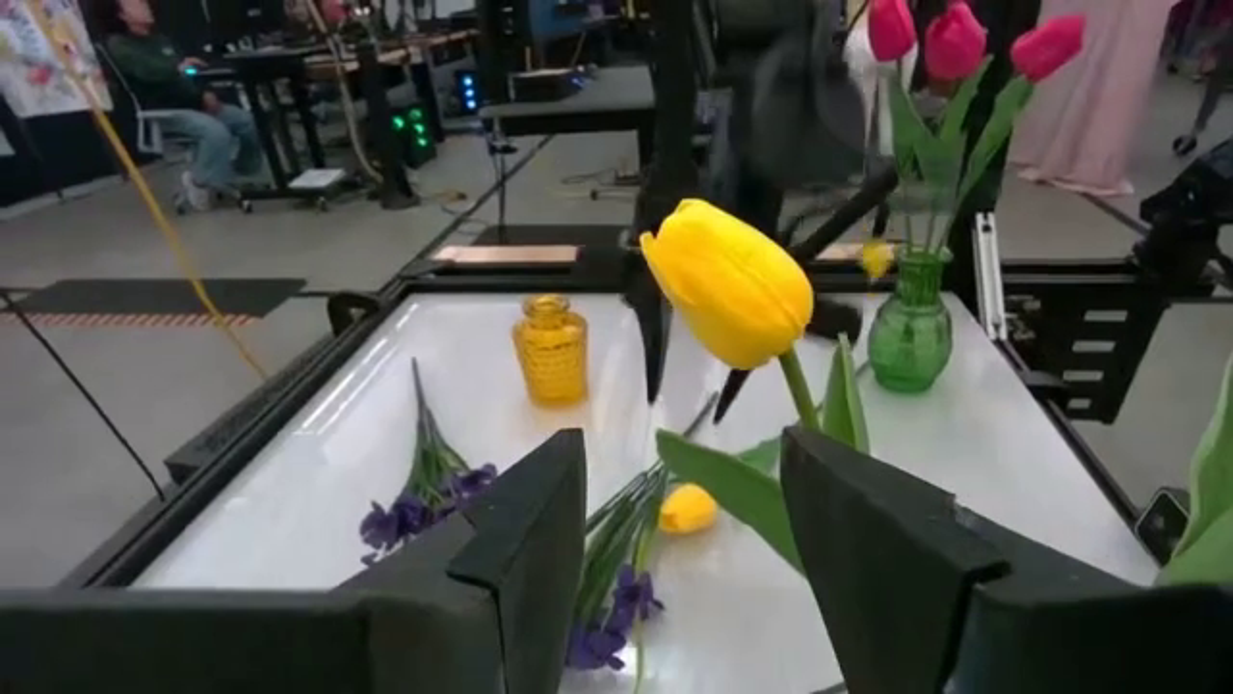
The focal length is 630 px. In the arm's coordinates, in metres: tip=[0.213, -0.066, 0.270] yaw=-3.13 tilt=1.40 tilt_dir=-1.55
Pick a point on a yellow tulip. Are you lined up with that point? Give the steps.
Yellow tulip: at (734, 282)
Where the gripper would land if lowered vertically: below the image
Offset right in the image ≈ 0.018 m
Offset up in the image ≈ 0.056 m
Image right, in the arm's axes = (cos(yaw), sin(yaw)) = (cos(-3.13), sin(-3.13)) = (-1.000, -0.012)
Image up, in the arm's axes = (-sin(yaw), cos(yaw)) = (0.012, -1.000)
Move = offset right * image right + offset up * image up = 0.018 * (-1.000, -0.012) + 0.056 * (0.012, -1.000) = (-0.017, -0.056) m
Target = tip + move = (0.213, -0.066) + (-0.017, -0.056) = (0.196, -0.122) m
Distance to move = sqrt((-0.017)^2 + (-0.056)^2) = 0.059 m
Lined up (within 0.02 m)? 0.059 >= 0.02, so no
